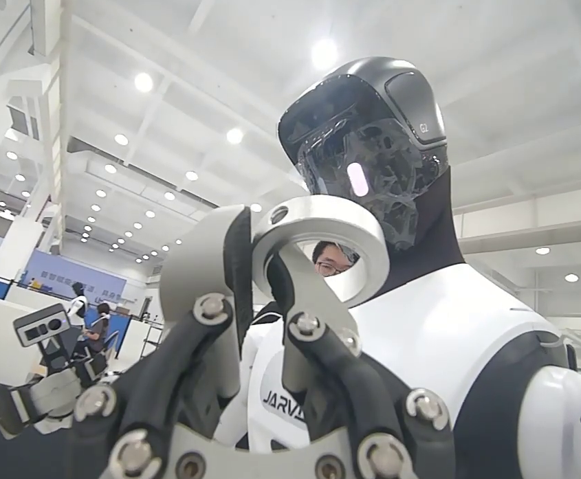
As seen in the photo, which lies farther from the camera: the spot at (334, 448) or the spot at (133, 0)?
The spot at (133, 0)
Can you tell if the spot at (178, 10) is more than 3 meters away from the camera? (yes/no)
Yes
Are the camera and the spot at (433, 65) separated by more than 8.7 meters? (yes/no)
No
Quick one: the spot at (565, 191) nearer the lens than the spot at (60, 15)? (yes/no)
No
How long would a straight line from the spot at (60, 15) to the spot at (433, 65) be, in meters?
Roughly 4.68 meters
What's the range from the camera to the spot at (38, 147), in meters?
Roughly 5.68 meters
